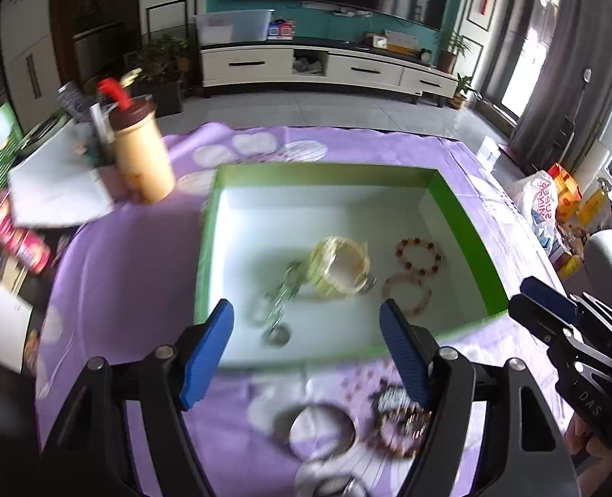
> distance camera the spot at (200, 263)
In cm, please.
18.7 centimetres.
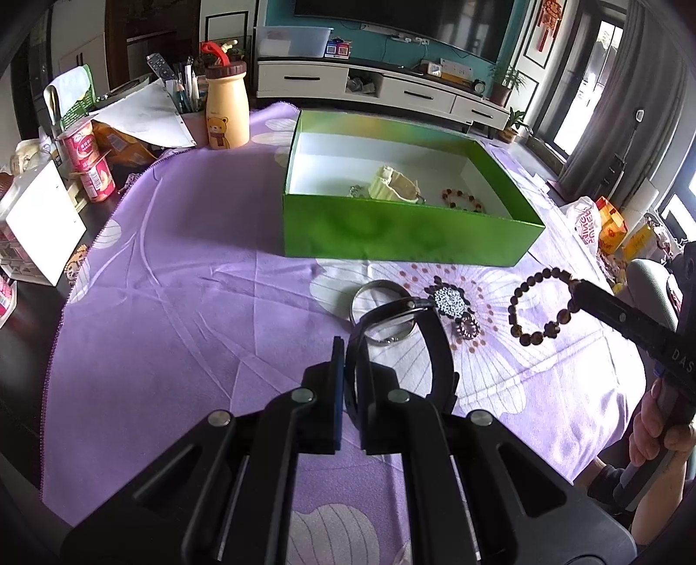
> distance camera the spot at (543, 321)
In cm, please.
25.1 centimetres.
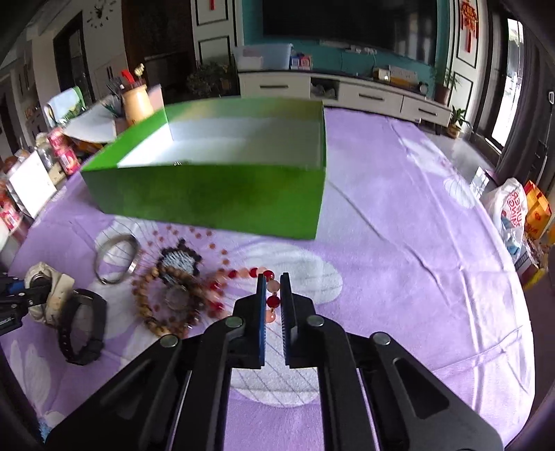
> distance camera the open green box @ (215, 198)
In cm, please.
16.8 centimetres.
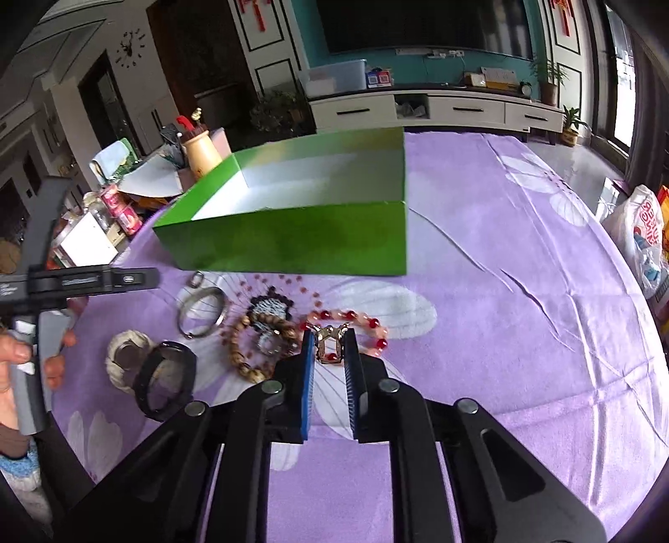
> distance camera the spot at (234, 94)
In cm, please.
286.7 centimetres.
